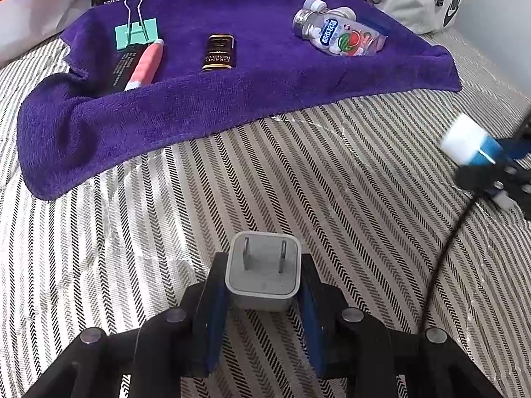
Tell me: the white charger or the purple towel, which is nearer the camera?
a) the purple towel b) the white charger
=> b
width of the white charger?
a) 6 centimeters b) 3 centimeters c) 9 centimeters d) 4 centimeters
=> b
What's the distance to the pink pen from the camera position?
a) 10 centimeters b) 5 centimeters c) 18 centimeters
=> c
